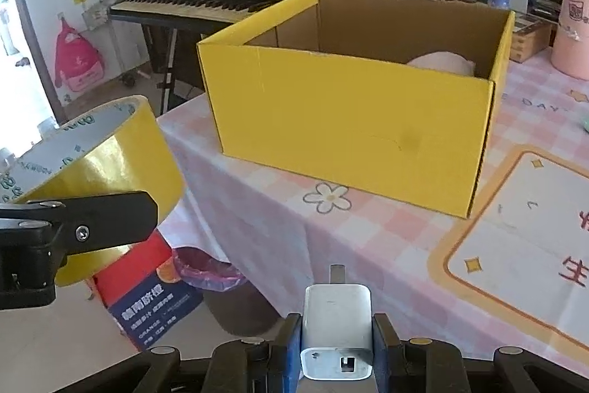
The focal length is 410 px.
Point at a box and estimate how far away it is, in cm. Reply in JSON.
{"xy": [310, 83], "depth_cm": 28.4}
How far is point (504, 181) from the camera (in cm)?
34.1
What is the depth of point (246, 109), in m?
0.33
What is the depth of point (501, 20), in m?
0.36
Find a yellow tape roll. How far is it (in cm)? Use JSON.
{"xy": [114, 148], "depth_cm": 13.1}
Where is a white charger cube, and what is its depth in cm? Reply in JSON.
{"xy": [338, 315], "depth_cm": 12.9}
